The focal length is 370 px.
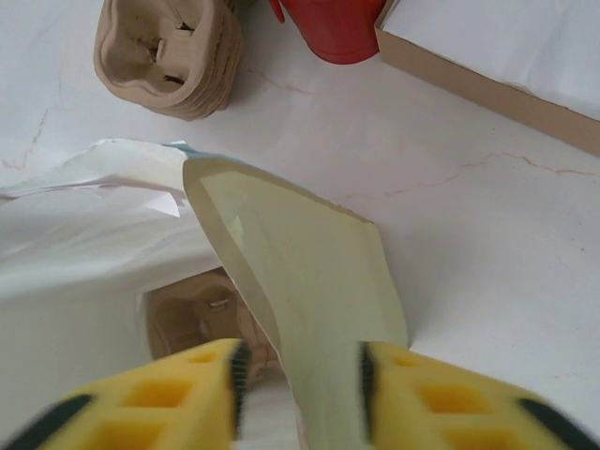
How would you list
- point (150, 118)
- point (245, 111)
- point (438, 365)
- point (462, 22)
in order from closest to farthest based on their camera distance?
point (438, 365) < point (462, 22) < point (245, 111) < point (150, 118)

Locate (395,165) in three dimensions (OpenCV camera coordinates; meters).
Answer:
(0.083, -0.051, 0.314)

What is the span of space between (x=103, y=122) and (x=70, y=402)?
1.401ft

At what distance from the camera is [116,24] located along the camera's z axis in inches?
11.77

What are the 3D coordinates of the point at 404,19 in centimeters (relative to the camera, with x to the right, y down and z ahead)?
(7.6, -14.8, 26.3)

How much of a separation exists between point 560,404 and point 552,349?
40mm

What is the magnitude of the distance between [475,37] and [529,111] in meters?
0.064

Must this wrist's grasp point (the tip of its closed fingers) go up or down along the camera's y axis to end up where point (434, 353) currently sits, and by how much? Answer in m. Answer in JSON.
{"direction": "down", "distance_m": 0.072}

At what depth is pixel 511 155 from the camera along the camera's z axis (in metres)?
0.287

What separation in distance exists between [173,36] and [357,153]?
7.66 inches

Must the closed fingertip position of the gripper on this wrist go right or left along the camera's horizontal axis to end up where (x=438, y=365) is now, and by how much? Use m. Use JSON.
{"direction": "right", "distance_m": 0.028}

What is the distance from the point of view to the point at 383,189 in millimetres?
317

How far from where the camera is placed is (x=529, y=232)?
0.922ft

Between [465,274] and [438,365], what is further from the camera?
[465,274]

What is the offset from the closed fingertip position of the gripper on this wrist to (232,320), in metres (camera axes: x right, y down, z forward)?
(-0.062, 0.056, 0.252)

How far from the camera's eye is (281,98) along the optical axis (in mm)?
349

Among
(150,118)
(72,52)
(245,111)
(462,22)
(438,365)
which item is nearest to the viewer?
(438,365)

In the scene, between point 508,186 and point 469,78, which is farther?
point 508,186

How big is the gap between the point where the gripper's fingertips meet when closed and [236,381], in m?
0.018

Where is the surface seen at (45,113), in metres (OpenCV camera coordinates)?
(-0.310, -0.136, 0.447)

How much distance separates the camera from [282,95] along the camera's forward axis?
0.349 meters

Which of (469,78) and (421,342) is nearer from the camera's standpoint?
(469,78)

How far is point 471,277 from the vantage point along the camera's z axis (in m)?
0.293

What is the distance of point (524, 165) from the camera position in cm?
28.3

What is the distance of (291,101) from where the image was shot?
1.135ft

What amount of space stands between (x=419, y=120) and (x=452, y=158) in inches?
1.67

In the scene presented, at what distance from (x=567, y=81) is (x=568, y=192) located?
83mm
